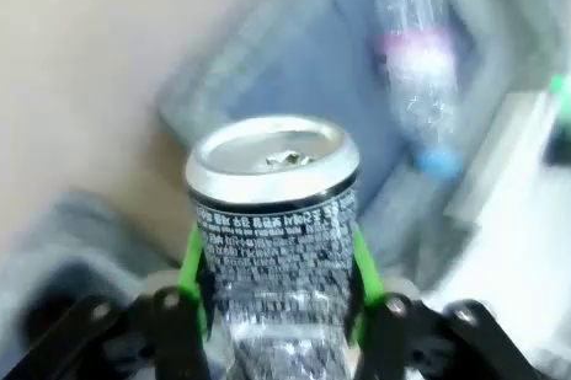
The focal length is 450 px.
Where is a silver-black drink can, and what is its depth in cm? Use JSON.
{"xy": [268, 178], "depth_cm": 11.1}
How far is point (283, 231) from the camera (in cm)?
11.1
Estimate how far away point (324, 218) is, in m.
0.112
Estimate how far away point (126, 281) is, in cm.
29.6
